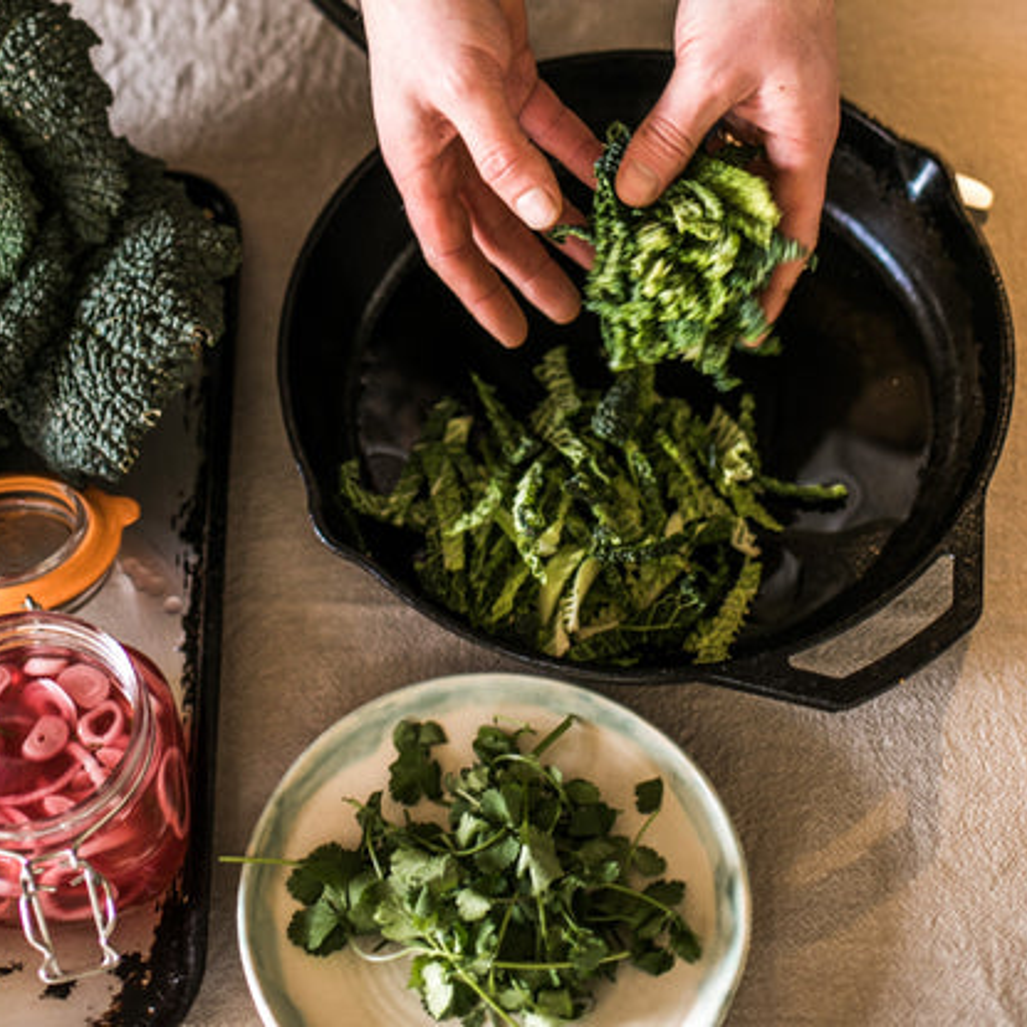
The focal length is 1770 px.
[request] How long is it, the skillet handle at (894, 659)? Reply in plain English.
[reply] Around 3.6 in, longest side.
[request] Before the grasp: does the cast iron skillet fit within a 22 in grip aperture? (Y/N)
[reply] Y
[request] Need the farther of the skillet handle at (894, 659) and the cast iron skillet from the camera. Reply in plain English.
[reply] The cast iron skillet is further.
